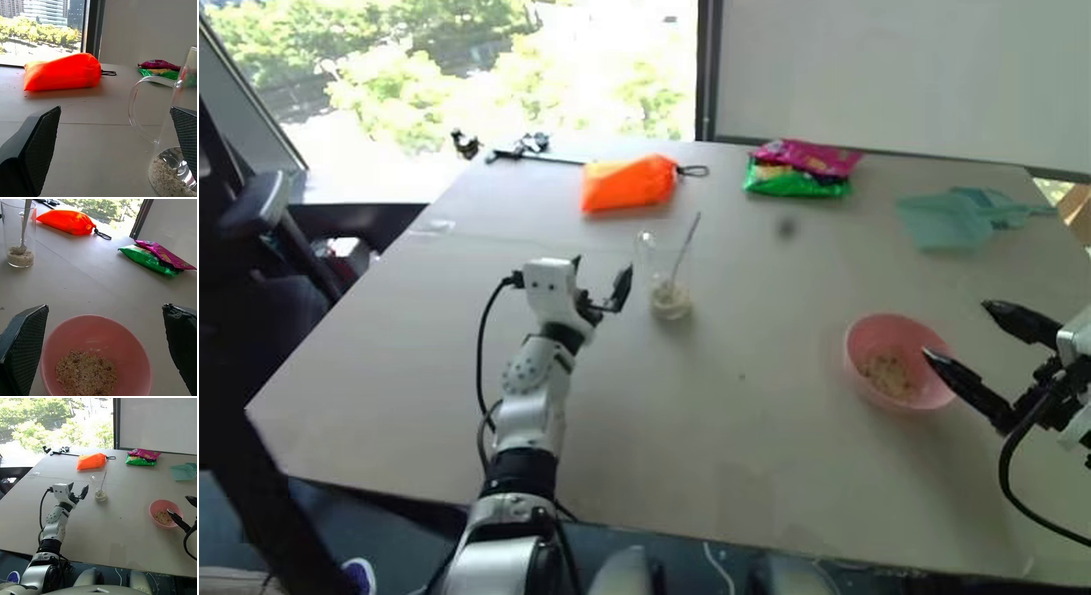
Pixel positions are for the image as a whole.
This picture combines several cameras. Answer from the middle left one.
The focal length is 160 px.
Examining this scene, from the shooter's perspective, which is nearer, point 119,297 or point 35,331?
point 35,331

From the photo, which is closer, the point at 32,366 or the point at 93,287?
the point at 32,366

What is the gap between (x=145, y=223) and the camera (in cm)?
80.4

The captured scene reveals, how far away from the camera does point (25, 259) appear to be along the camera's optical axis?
347 mm

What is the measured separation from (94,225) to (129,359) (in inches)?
21.56

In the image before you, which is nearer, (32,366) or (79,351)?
(32,366)

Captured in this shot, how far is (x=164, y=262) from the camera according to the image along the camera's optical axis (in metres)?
0.53

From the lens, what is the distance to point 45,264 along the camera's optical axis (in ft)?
1.28

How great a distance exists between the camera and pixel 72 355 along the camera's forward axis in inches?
8.75

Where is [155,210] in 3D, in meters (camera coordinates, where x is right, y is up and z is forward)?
(0.262, 0.400, 0.768)

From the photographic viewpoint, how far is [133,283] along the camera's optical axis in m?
0.44

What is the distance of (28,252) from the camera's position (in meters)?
0.34

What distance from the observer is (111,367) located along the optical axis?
0.22 metres

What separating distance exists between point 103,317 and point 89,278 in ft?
0.62

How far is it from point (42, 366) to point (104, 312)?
17.3cm

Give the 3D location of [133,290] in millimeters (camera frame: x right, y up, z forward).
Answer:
(88, 18, 412)

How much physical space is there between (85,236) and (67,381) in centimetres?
51.4
